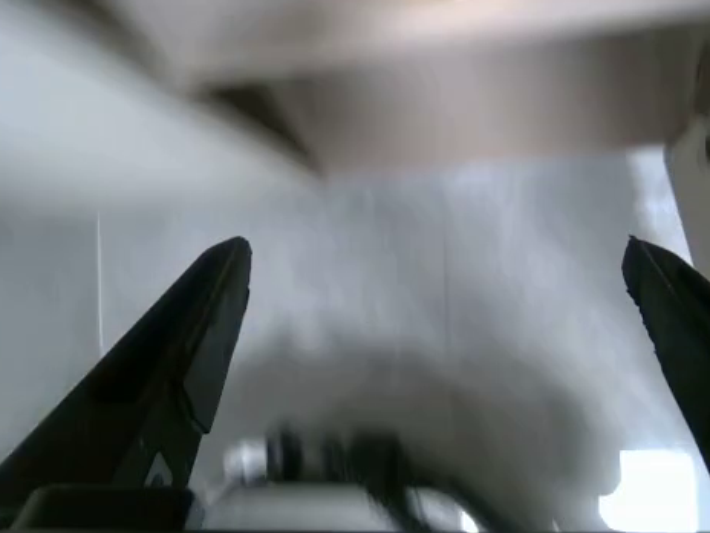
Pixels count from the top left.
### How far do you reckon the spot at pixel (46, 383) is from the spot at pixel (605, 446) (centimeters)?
79.2 centimeters

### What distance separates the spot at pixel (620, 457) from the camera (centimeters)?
63.2 centimeters

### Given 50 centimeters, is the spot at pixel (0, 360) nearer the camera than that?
nope

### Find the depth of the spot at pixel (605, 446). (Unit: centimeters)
63.7 centimeters

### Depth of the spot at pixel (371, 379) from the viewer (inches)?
28.8 inches

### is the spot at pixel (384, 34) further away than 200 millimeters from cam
yep

